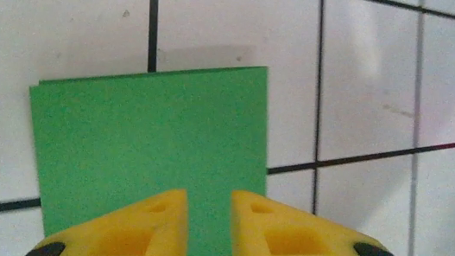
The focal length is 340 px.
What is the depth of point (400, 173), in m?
0.233
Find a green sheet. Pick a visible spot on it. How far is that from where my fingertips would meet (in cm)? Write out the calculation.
Where the fingertips would meet: at (208, 206), depth: about 9.4 cm
Green sheet: at (124, 139), depth: about 13.9 cm
Forward = object depth - fingertip depth = 13.9 - 9.4 = 4.5 cm
Right of the fingertips: about -3.3 cm
Down from the fingertips: about -1.1 cm
Straight-line distance = sqrt(forward^2 + right^2 + down^2) = sqrt(4.5^2 + (-3.3)^2 + (-1.1)^2) = 5.7 cm
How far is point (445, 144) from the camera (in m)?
0.262
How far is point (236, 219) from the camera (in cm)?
7.5
